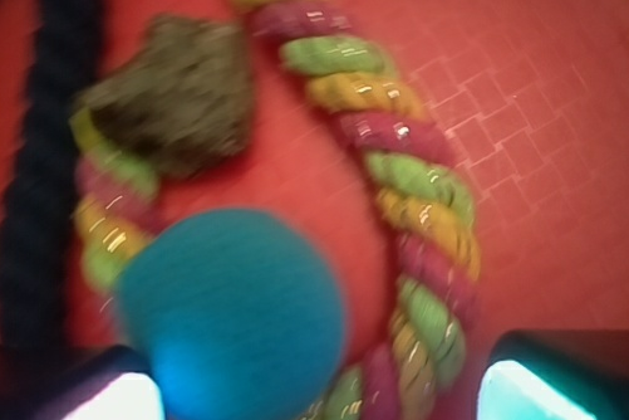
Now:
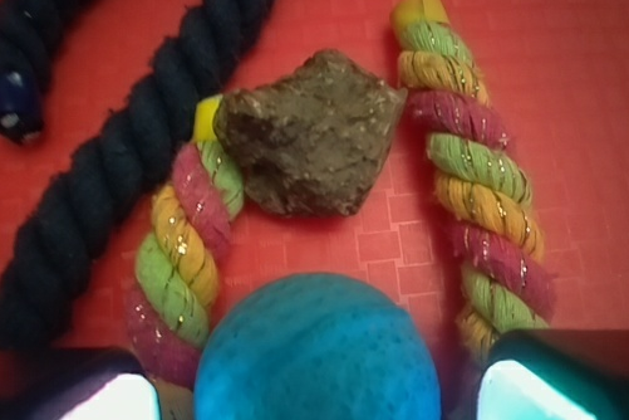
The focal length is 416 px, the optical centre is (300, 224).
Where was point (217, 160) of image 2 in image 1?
[113, 155]
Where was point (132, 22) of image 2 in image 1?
[0, 69]
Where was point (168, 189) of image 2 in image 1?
[86, 198]
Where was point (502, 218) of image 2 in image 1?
[363, 94]
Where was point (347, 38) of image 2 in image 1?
out of view
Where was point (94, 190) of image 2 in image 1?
[28, 226]
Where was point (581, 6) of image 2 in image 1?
out of view
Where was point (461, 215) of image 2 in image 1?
[331, 108]
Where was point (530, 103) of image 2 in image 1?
out of view
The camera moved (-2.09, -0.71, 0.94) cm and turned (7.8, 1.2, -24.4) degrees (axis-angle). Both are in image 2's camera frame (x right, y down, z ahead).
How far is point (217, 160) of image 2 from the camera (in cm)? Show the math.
Same point in image 1: (113, 155)
Lens distortion: small
Corrected for the turn = (113, 155) rotated by (-7.8, -1.2, 24.4) degrees = (140, 139)
Shift in x = 140 - 217 = -77 px
Pixels from centre = 140 - 300 = -160 px
Depth = (focal length * move right - pixels from centre * move ahead) / shift = (416 * (-2.09) - (-160) * 0.94) / (-77) = (-869.44 - (-150.4)) / (-77) = -719.04 / (-77) = 9.3 cm
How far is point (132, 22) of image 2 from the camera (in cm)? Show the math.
Same point in image 1: (0, 69)
Lens distortion: too large to triangulate
Estimated depth ≈ 11.3 cm
